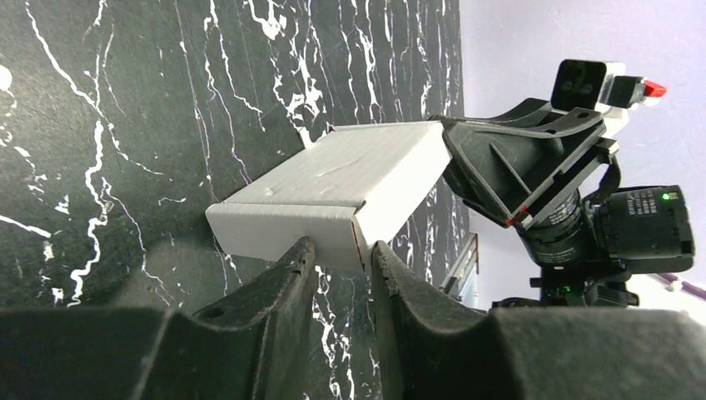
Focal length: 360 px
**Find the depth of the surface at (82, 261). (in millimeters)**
Roughly 125mm.

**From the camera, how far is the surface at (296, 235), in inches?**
Roughly 5.9in.

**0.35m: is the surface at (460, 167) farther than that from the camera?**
No.

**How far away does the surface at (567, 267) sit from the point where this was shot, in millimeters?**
Roughly 328mm.

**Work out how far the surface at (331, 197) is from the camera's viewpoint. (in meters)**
Roughly 0.150m.

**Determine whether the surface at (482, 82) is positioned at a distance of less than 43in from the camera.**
Yes.

